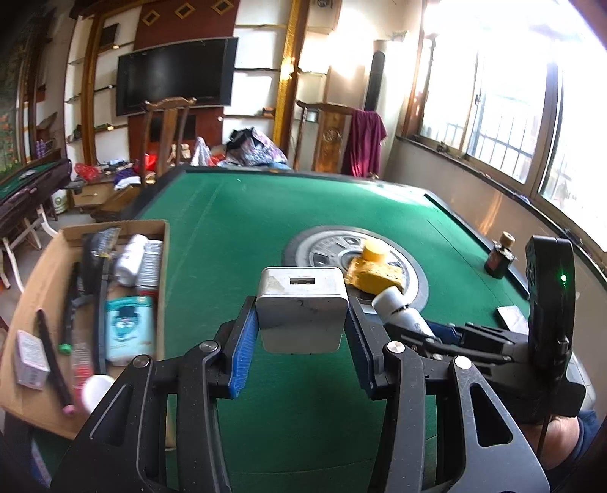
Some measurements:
> Before I do anything, I need to know how wide the white charger is. [centimeters] Spell it out.
Four centimetres
> What's the depth to the green table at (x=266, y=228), in centimeters? Spell it out.
Forty centimetres
> Camera distance of the white charger, in centimeters? Spell it out.
Eleven centimetres
